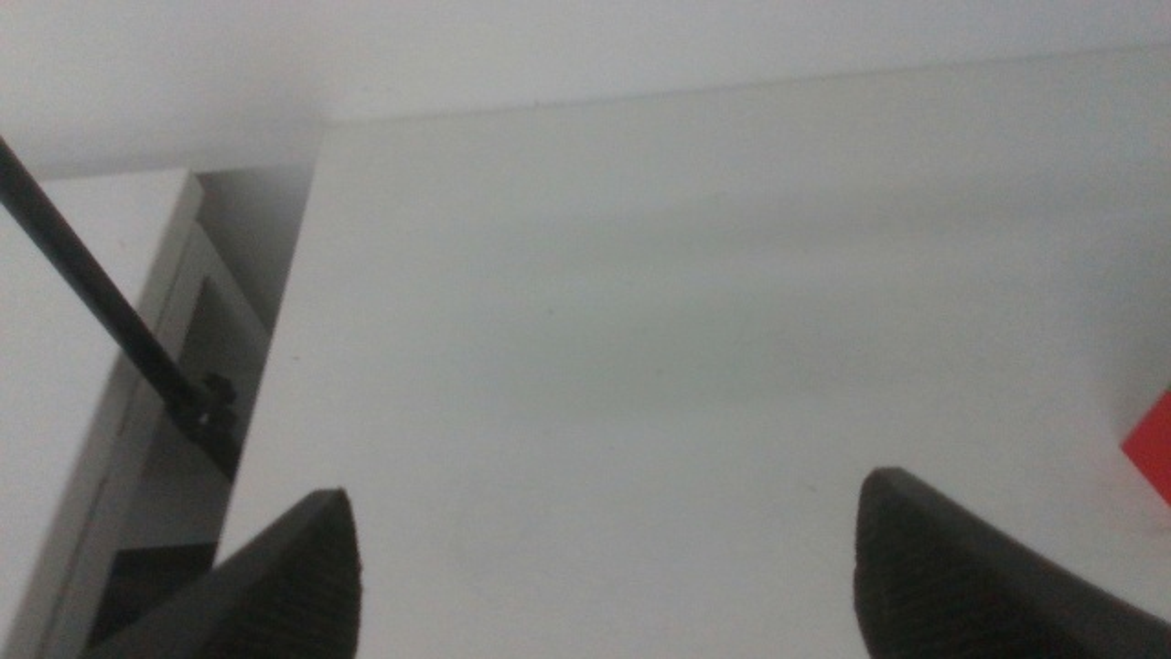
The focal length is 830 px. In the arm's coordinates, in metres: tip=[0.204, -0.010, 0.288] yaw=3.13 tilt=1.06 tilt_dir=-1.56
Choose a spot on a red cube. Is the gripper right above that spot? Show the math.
Red cube: pixel (1148, 442)
Where the gripper would land: below the image
Gap right in the image ≈ 0.253 m
Gap up in the image ≈ 0.158 m
Image right, in the arm's axes = (cos(yaw), sin(yaw)) = (cos(3.13), sin(3.13)) = (-1.000, 0.012)
Image up, in the arm's axes = (-sin(yaw), cos(yaw)) = (-0.012, -1.000)
Move = gap right × image right + gap up × image up = 0.253 × (-1.000, 0.012) + 0.158 × (-0.012, -1.000) = (-0.255, -0.155) m
Target = tip + move = (0.204, -0.010) + (-0.255, -0.155) = (-0.051, -0.165) m
Length of the move = √((-0.255)² + (-0.155)²) = 0.298 m
Lined up (within 0.02 m)? 0.298 ≥ 0.02, so no
